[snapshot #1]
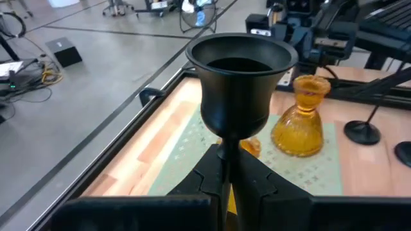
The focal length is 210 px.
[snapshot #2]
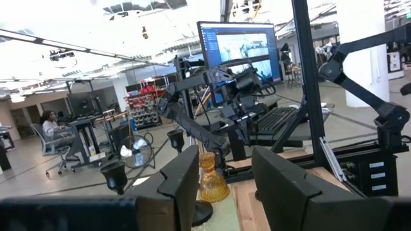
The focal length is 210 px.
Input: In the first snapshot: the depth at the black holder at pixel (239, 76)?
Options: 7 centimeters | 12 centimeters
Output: 7 centimeters
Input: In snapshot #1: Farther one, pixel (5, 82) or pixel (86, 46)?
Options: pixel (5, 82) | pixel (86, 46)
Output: pixel (86, 46)
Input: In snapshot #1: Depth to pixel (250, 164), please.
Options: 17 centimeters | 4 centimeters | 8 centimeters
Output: 8 centimeters
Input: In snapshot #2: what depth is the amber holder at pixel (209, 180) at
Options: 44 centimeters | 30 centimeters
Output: 44 centimeters
